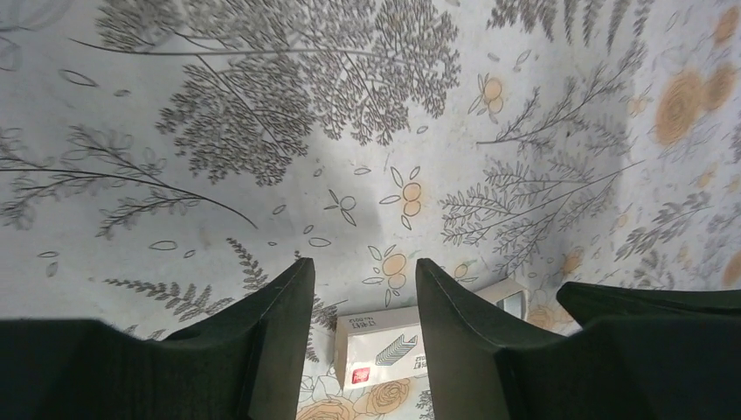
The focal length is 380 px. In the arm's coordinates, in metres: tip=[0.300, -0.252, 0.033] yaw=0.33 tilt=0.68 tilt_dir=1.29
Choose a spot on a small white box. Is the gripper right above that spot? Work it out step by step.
Small white box: pixel (379, 346)
Going straight down, the gripper lands at: (345, 240)
Error right in the picture ~ 0.010 m
Error up in the picture ~ -0.049 m
Picture right, in the arm's axes = (cos(yaw), sin(yaw)) = (cos(0.33), sin(0.33)) = (0.946, 0.324)
Picture up, in the arm's axes = (-sin(yaw), cos(yaw)) = (-0.324, 0.946)
Move = error right * picture right + error up * picture up = 0.010 * (0.946, 0.324) + (-0.049) * (-0.324, 0.946) = (0.025, -0.043) m
New position = tip + move = (0.300, -0.252) + (0.025, -0.043) = (0.325, -0.295) m
Distance to move = sqrt(0.025**2 + (-0.043)**2) = 0.050 m
Lined up (within 0.02 m)? 0.050 >= 0.02, so no
